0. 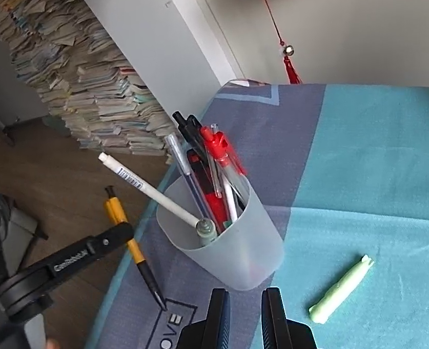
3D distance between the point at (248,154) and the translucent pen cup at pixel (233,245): 17.4 centimeters
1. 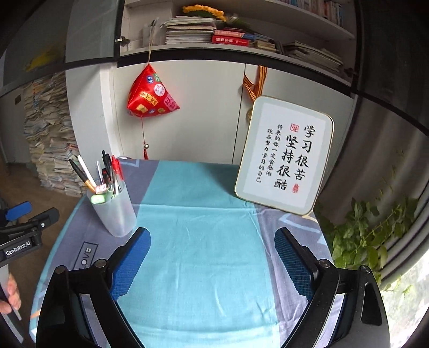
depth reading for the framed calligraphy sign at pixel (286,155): 33.2 centimeters
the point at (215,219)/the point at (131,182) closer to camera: the point at (215,219)
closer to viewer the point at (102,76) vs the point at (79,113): the point at (102,76)
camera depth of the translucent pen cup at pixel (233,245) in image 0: 21.0 centimeters
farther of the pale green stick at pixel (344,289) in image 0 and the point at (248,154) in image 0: the point at (248,154) in image 0
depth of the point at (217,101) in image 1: 56.1 centimeters
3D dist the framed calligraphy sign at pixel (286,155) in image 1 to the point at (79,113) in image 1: 82.2 centimeters
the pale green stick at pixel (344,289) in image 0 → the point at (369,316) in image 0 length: 3.1 centimeters
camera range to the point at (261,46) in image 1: 46.7 centimeters
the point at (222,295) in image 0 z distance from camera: 10.9 centimeters
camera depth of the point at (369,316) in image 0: 20.5 centimeters
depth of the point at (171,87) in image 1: 52.6 centimeters
